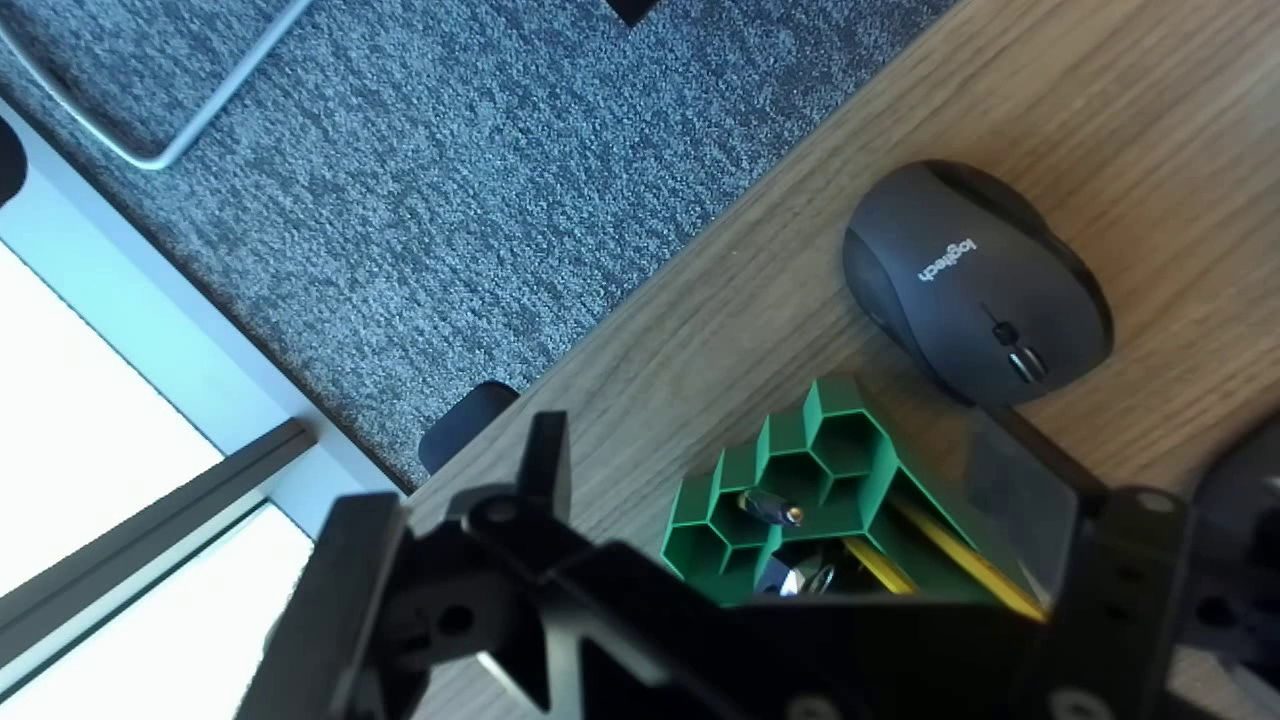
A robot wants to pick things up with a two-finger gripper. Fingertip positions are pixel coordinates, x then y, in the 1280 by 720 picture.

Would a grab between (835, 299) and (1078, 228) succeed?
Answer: Yes

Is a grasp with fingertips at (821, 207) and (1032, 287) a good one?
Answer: No

